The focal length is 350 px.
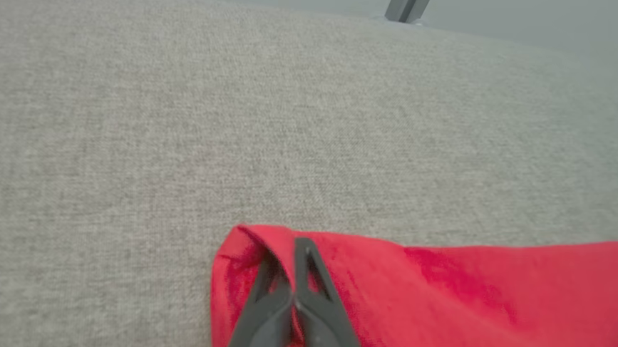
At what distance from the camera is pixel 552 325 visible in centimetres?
10.3

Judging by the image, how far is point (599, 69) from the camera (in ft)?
0.976

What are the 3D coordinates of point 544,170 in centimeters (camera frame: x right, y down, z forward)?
(11.2, -0.1, 16.7)

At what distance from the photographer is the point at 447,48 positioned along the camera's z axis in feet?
0.800

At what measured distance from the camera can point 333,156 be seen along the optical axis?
0.139m

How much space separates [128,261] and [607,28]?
876 millimetres

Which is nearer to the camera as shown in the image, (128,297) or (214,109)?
(128,297)

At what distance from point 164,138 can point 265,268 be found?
66mm

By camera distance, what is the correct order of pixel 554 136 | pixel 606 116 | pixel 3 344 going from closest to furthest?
pixel 3 344
pixel 554 136
pixel 606 116

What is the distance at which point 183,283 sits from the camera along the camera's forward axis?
90 millimetres

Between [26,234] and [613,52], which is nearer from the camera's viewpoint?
[26,234]

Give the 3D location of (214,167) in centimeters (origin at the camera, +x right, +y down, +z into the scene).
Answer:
(-3.2, -0.2, 12.1)

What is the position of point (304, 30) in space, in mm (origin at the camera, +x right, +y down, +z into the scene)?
(-2, -82, 213)

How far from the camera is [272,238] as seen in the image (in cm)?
9.6

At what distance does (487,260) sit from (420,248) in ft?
0.079

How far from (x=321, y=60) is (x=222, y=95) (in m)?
0.064

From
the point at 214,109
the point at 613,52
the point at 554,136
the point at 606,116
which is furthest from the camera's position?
the point at 613,52

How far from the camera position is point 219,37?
185mm

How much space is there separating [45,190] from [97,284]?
1.45 inches

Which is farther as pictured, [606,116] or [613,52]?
[613,52]

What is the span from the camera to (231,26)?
197 millimetres

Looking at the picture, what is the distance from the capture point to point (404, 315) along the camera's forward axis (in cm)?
9.3

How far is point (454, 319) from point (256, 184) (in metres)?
0.075
